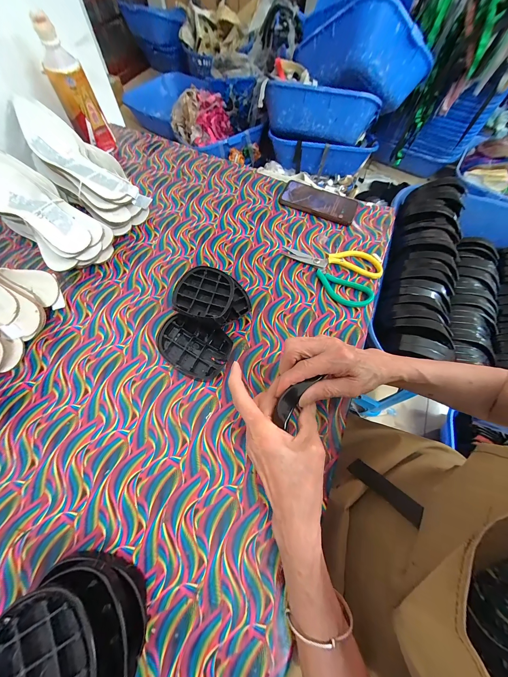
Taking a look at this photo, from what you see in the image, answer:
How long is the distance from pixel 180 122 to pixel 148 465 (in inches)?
77.98

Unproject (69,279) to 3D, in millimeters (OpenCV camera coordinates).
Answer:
(-333, -107, 429)

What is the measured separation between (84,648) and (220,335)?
33.3cm

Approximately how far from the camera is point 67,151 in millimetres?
458

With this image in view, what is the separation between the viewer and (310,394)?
257mm

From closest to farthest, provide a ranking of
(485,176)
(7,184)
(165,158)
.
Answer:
(7,184)
(165,158)
(485,176)

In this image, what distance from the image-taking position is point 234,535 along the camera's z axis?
27.9 cm

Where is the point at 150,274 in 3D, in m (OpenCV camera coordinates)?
(-0.188, -0.117, 0.433)

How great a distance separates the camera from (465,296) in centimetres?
61.1

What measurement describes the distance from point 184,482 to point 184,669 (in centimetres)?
16.0

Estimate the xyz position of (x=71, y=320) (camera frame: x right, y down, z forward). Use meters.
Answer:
(-0.303, -0.029, 0.393)

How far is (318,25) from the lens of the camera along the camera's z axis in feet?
4.53

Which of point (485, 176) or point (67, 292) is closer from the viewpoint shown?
point (67, 292)

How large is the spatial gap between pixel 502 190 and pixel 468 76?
76.9cm

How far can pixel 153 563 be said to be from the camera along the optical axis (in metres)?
0.27

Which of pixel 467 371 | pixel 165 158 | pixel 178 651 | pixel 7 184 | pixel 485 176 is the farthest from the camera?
pixel 485 176

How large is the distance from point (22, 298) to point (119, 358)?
16.4 cm

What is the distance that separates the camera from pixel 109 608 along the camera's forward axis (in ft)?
0.74

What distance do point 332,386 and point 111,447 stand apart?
295 mm

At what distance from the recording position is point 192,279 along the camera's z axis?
1.292ft

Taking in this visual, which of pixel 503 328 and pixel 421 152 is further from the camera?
pixel 421 152

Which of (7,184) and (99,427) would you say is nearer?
(99,427)

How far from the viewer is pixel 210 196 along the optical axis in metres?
0.53
